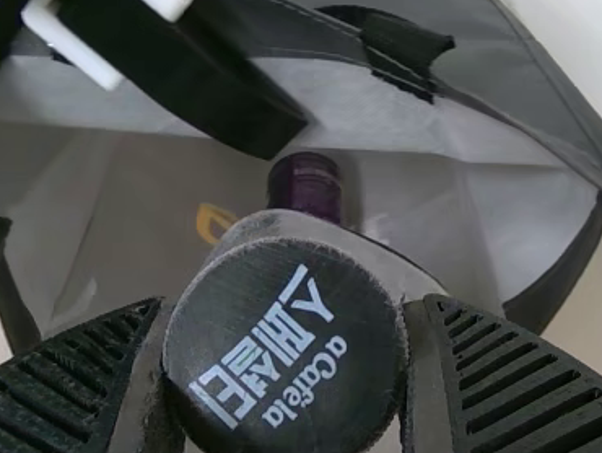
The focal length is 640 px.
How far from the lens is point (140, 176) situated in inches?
17.89

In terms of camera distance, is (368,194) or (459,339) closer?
(459,339)

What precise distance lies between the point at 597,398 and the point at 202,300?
0.191ft

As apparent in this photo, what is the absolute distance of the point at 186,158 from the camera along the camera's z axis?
1.640 ft

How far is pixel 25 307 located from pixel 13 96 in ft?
0.261

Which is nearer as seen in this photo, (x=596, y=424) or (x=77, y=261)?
(x=596, y=424)

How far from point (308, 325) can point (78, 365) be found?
35 mm

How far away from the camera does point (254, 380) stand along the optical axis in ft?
0.312

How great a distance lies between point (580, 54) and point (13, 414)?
1.633 ft

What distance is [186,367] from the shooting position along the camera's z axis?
97 millimetres

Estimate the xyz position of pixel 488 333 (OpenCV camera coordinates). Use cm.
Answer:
(3.1, 1.8, 10.3)

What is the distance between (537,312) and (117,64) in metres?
0.174

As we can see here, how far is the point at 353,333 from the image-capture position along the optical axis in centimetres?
9.4

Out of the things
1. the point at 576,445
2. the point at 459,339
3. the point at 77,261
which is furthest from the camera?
the point at 77,261

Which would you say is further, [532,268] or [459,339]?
[532,268]

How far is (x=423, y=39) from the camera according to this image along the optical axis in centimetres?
21.2

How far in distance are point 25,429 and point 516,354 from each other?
70mm

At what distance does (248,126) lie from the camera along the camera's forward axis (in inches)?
8.95

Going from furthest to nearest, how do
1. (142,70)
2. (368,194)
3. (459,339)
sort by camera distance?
(368,194), (142,70), (459,339)

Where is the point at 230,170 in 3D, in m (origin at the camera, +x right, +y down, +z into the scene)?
(-0.054, -0.043, 0.507)

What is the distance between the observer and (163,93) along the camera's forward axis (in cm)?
21.1

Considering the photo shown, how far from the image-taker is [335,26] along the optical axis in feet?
0.738

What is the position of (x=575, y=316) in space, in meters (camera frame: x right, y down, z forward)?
(0.202, 0.066, 0.455)
